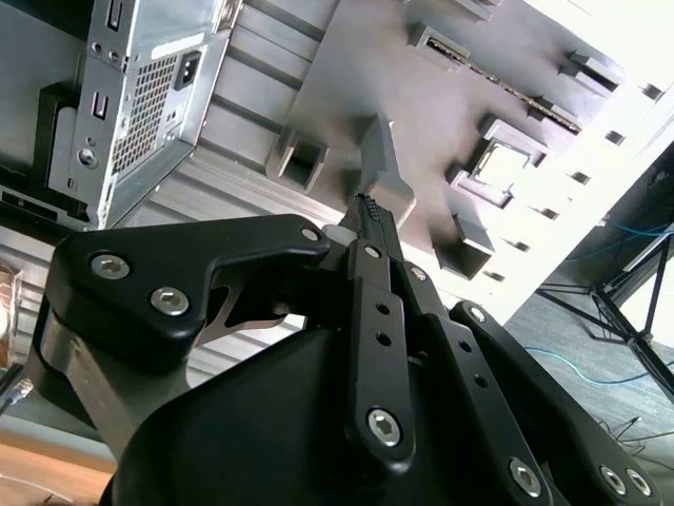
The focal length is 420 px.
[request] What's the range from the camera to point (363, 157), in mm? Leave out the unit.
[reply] 307
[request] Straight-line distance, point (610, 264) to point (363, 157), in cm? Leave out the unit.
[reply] 142.7
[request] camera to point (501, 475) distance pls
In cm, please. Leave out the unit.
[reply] 6.5
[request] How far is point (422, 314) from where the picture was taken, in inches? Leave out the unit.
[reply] 4.2
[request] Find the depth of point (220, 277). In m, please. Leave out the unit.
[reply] 0.092
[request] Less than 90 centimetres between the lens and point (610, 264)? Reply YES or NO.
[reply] NO
